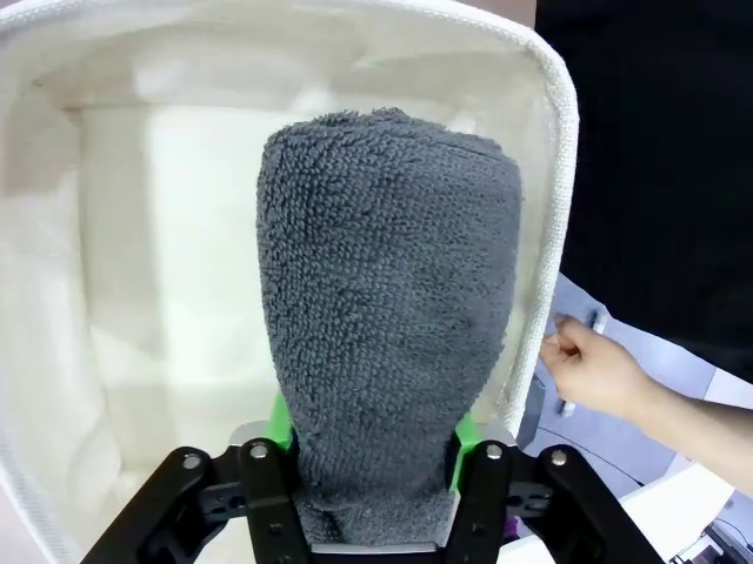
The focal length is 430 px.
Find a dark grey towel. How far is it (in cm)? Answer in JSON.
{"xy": [388, 295], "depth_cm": 8.7}
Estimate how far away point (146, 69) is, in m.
0.147
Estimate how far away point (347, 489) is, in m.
0.104
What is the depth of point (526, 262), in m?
0.160
